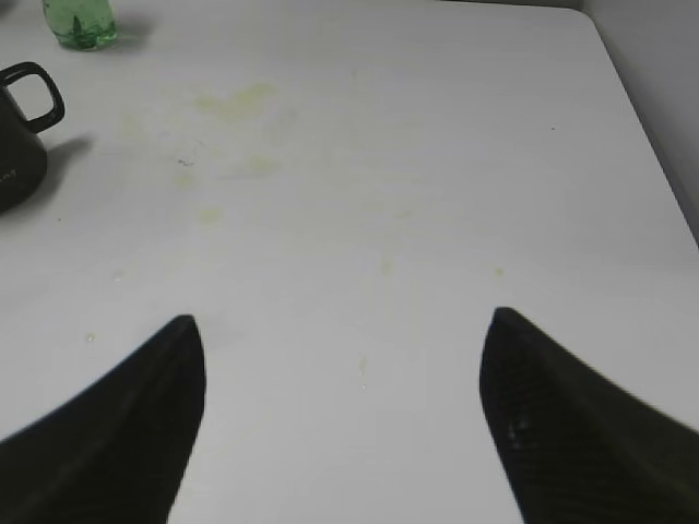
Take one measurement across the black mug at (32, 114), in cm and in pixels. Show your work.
Real size ~ 9.4 cm
Endpoints: (32, 62), (32, 192)
Apparent size = 192 - 62 = 130 px
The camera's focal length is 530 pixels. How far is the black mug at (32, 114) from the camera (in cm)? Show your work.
Depth = focal length * real size / apparent size = 530 * 9.4 / 130 = 38.3 cm
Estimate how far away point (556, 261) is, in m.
0.39
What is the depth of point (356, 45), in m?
0.56
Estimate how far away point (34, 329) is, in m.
0.34
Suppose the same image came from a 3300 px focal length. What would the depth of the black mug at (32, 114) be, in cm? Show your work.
Depth = focal length * real size / apparent size = 3300 * 9.4 / 130 = 238.6 cm
